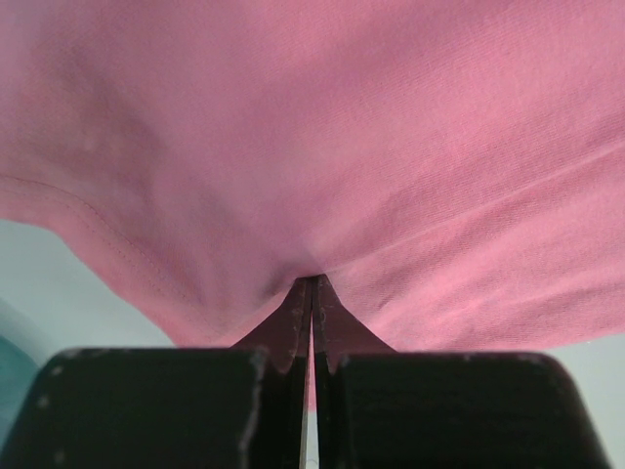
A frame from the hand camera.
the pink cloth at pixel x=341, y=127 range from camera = 11 centimeters
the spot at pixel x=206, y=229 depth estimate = 14 centimeters
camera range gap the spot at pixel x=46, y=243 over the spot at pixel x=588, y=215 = 4 centimeters
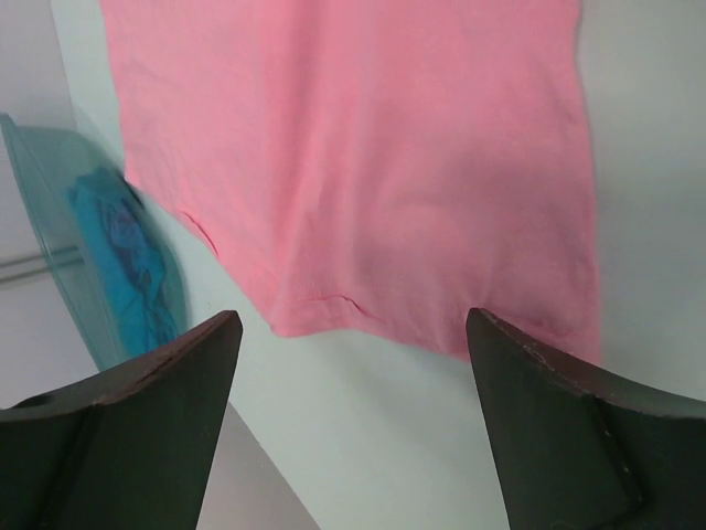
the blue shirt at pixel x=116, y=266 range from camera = 45 centimeters
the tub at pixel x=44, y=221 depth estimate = 60 centimeters
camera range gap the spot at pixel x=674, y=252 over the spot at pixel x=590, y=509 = 4 centimeters
